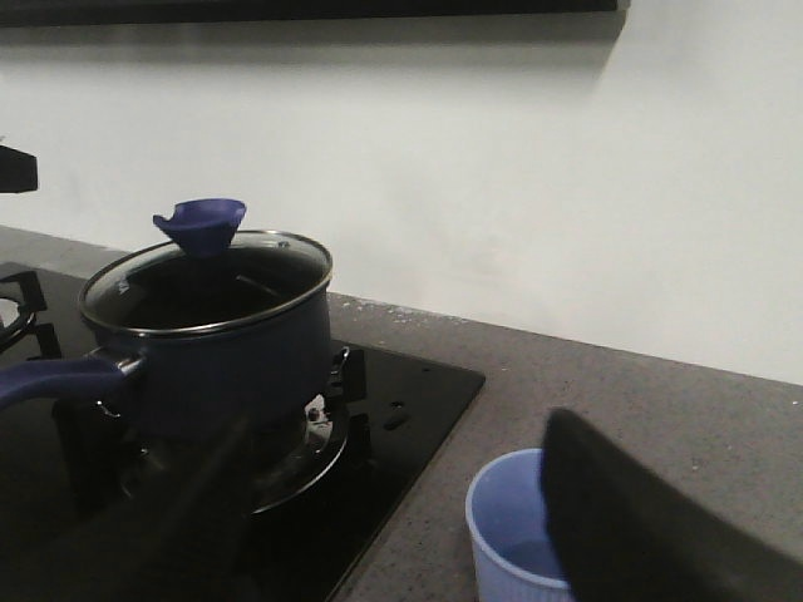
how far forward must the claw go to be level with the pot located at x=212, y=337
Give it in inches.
Estimated 9.2 inches.
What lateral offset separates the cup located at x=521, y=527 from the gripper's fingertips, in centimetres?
Best guess: 1.2 centimetres right.
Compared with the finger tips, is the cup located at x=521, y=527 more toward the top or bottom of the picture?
The cup located at x=521, y=527 is nearer the bottom of the picture than the finger tips.
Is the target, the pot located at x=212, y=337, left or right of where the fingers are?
From what I can see, left.
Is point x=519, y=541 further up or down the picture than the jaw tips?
Point x=519, y=541 is further down in the picture.
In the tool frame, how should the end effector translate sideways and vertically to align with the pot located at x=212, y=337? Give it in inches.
You'd move 4.5 inches left and 3.4 inches down.
